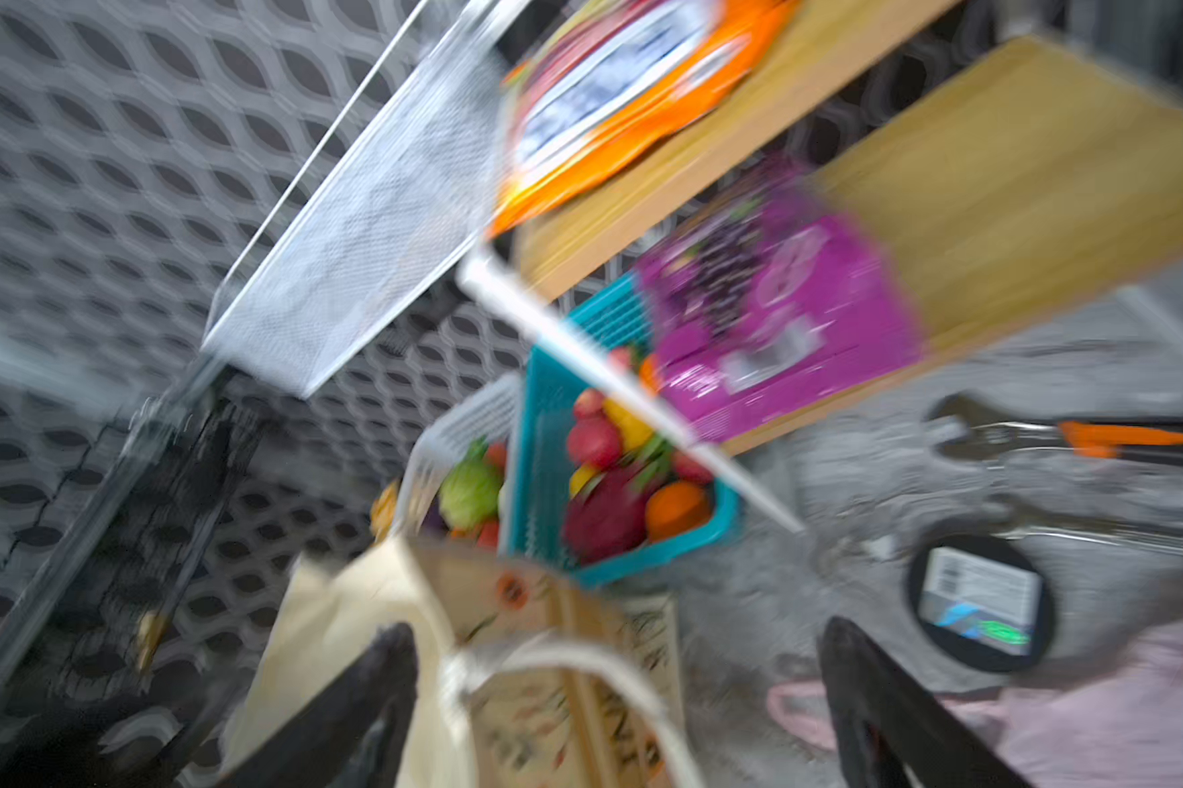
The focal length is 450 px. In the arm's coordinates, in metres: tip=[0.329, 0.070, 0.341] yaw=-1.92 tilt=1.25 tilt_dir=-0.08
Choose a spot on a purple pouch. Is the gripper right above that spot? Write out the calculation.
Purple pouch: pixel (780, 320)
Spot straight below the gripper: (920, 739)
Error right in the image ~ 0.035 m (as if seen from straight overhead; perspective puts the point's pixel left of the landing spot)
Error up in the image ~ 0.156 m
Image right, in the arm's axes = (cos(yaw), sin(yaw)) = (cos(-1.92), sin(-1.92)) = (-0.342, -0.940)
Image up, in the arm's axes = (-sin(yaw), cos(yaw)) = (0.940, -0.342)
Move = error right * image right + error up * image up = 0.035 * (-0.342, -0.940) + 0.156 * (0.940, -0.342) = (0.135, -0.086) m
Goal = tip + move = (0.329, 0.070) + (0.135, -0.086) = (0.464, -0.016) m
Length of the move = sqrt(0.135**2 + (-0.086)**2) = 0.160 m
Lined up (within 0.02 m)? 0.160 >= 0.02, so no
